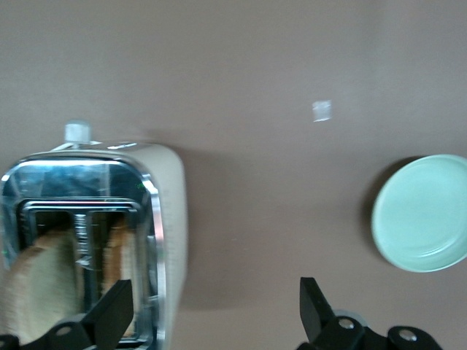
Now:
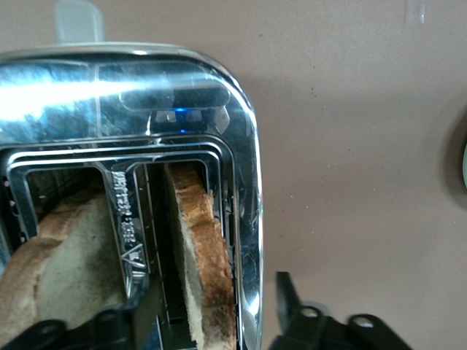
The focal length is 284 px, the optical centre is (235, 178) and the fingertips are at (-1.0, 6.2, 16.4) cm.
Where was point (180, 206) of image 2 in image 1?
[112, 236]
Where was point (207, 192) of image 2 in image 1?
[128, 229]
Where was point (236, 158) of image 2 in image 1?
[142, 212]
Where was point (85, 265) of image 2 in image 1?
[57, 266]
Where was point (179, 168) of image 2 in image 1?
[117, 214]
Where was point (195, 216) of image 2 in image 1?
[117, 241]
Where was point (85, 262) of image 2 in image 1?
[58, 264]
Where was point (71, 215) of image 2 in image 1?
[54, 236]
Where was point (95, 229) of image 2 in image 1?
[67, 245]
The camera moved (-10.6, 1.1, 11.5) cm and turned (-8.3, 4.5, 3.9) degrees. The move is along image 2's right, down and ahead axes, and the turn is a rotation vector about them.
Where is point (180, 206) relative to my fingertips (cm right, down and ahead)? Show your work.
In image 1: (112, 236)
Lens distortion: small
Corrected for the turn = (112, 236) rotated by (8.3, -4.5, -3.9) degrees = (90, 205)
Disparity in x = 90 - 180 = -90 px
Pixels from centre = 90 - 235 = -145 px
Depth = (focal length * move right - pixels from centre * move ahead) / disparity = (284 * (-10.6) - (-145) * 11.5) / (-90) = (-3010.4 - (-1667.5)) / (-90) = -1342.9 / (-90) = 14.9 cm
Right of the camera = (x - centre x) * depth / focal length = (180 - 235) * 14.9 / 284 = -2.9 cm
Down from the camera = (y - centre y) * depth / focal length = (206 - 178) * 14.9 / 284 = 1.5 cm
Offset = (right, down, depth) - fingertips = (-2.9, 1.5, 14.9) - (-1.0, 6.2, 16.4) = (-1.9, -4.7, -1.5) cm
Would the fingertips close on that exact spot? no
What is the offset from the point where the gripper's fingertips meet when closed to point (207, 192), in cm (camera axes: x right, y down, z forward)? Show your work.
In image 1: (128, 229)
Lens distortion: small
Corrected for the turn = (128, 229) rotated by (8.3, -4.5, -3.9) degrees = (106, 196)
Disparity in x = 106 - 207 = -101 px
Pixels from centre = 106 - 235 = -129 px
Depth = (focal length * move right - pixels from centre * move ahead) / disparity = (284 * (-10.6) - (-129) * 11.5) / (-101) = (-3010.4 - (-1483.5)) / (-101) = -1526.9 / (-101) = 15.1 cm
Right of the camera = (x - centre x) * depth / focal length = (207 - 235) * 15.1 / 284 = -1.5 cm
Down from the camera = (y - centre y) * depth / focal length = (192 - 178) * 15.1 / 284 = 0.7 cm
Offset = (right, down, depth) - fingertips = (-1.5, 0.7, 15.1) - (-1.0, 6.2, 16.4) = (-0.5, -5.5, -1.3) cm
Would the fingertips close on that exact spot? no
